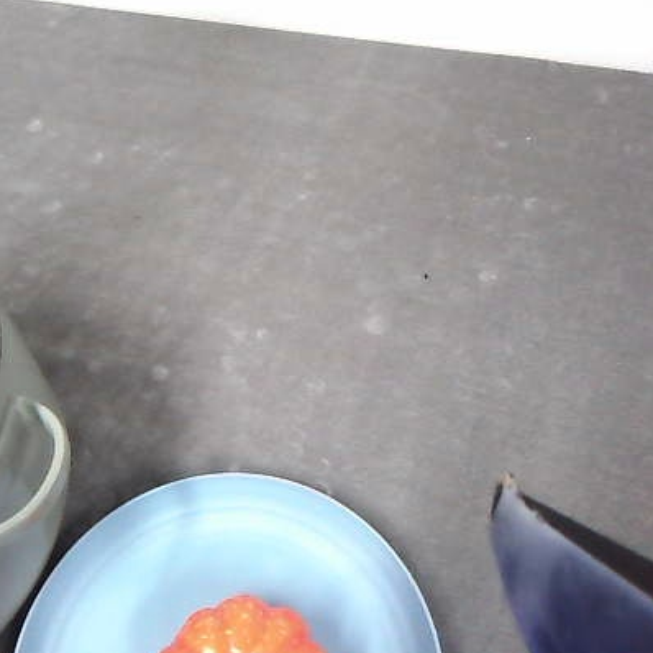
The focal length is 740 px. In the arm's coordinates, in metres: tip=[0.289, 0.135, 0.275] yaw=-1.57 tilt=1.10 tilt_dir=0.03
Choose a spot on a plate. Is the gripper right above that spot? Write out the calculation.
Plate: at (110, 627)
Going straight down, the gripper lands: below the picture
Gap right in the picture ≈ -0.074 m
Gap up in the picture ≈ 0.079 m
Picture right, in the arm's axes = (cos(yaw), sin(yaw)) = (cos(-1.57), sin(-1.57)) = (0.001, -1.000)
Picture up, in the arm's axes = (-sin(yaw), cos(yaw)) = (1.000, 0.001)
Move = gap right × picture right + gap up × picture up = -0.074 × (0.001, -1.000) + 0.079 × (1.000, 0.001) = (0.079, 0.074) m
Goal = tip + move = (0.289, 0.135) + (0.079, 0.074) = (0.368, 0.209) m
Length of the move = √(0.079² + 0.074²) = 0.108 m
Lined up (within 0.02 m)? 0.108 ≥ 0.02, so no
